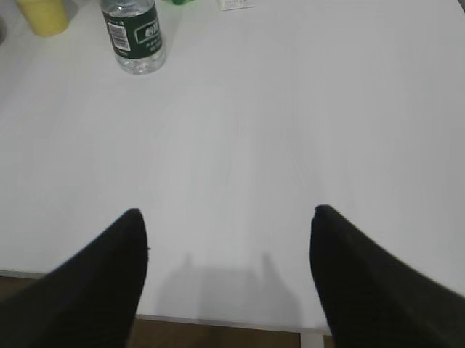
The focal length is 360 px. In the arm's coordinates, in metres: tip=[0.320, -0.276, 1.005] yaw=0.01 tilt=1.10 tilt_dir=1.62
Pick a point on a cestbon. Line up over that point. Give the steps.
Cestbon: at (134, 35)
Going straight down, the gripper lands at: (245, 345)
Gap right in the picture: about -0.106 m
Gap up in the picture: about 0.292 m
Picture right, in the arm's axes = (cos(yaw), sin(yaw)) = (cos(0.01), sin(0.01)) = (1.000, 0.010)
Picture up, in the arm's axes = (-sin(yaw), cos(yaw)) = (-0.010, 1.000)
Move = gap right * picture right + gap up * picture up = -0.106 * (1.000, 0.010) + 0.292 * (-0.010, 1.000) = (-0.109, 0.291) m
New position = tip + move = (0.320, -0.276) + (-0.109, 0.291) = (0.211, 0.015) m
Distance to move = sqrt((-0.109)^2 + 0.291^2) = 0.311 m
Lined up already (within 0.02 m)? 0.311 >= 0.02, so no
